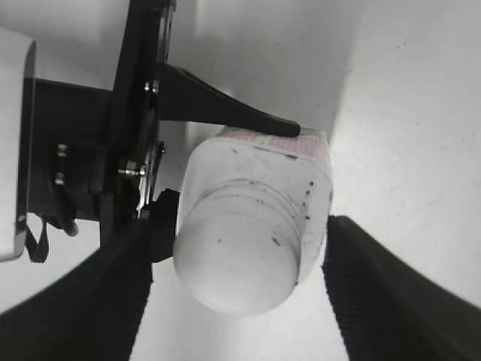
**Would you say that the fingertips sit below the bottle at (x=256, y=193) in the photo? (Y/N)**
Y

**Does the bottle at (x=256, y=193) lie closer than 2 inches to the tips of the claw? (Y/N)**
Y

